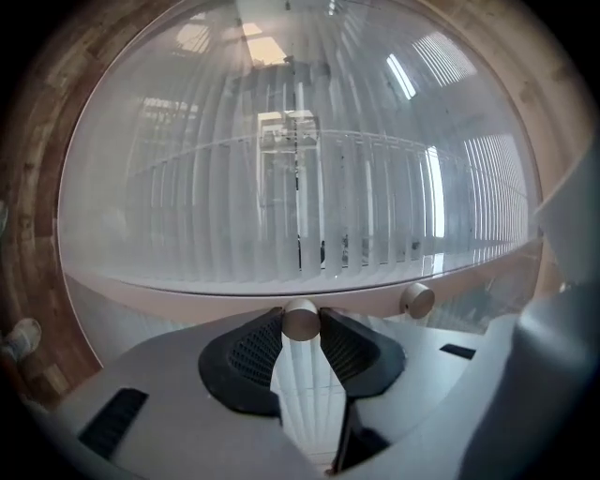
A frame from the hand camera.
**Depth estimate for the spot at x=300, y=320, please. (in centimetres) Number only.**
9.5

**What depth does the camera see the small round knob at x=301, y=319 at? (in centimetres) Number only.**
9.5

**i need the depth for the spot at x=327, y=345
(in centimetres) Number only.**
8.6

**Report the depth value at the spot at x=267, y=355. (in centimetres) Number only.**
7.8

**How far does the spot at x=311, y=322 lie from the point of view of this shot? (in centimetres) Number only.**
9.5

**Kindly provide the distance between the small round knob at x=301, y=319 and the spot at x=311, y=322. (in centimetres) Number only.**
0.8

